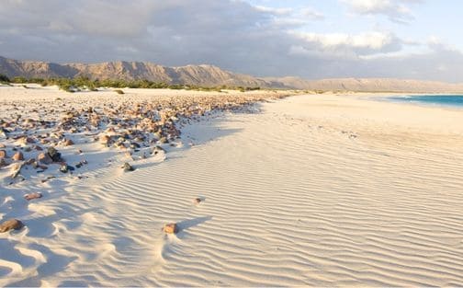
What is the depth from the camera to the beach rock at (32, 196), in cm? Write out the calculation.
Opposite edges: (24, 197), (42, 194)
Real size across the view ≈ 22.2 cm
Size in the image = sqrt((42 - 24)^2 + (197 - 194)^2) = 18 px
Focal length ≈ 390 px
Depth = focal length * real size / size in the image = 390 * 22.2 / 18 = 481.0 cm
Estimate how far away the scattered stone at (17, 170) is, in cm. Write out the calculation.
Opposite edges: (21, 162), (12, 178)
Real size across the view ≈ 25.3 cm
Size in the image = sqrt((21 - 12)^2 + (178 - 162)^2) = 18 px
Depth = focal length * real size / size in the image = 390 * 25.3 / 18 = 548.2 cm
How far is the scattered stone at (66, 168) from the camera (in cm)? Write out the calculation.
Opposite edges: (59, 169), (75, 169)
Real size across the view ≈ 23.7 cm
Size in the image = 75 - 59 = 16 px
Depth = focal length * real size / size in the image = 390 * 23.7 / 16 = 577.7 cm
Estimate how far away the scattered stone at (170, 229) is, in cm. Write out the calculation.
Opposite edges: (162, 228), (178, 228)
Real size across the view ≈ 16.5 cm
Size in the image = 178 - 162 = 16 px
Depth = focal length * real size / size in the image = 390 * 16.5 / 16 = 402.2 cm
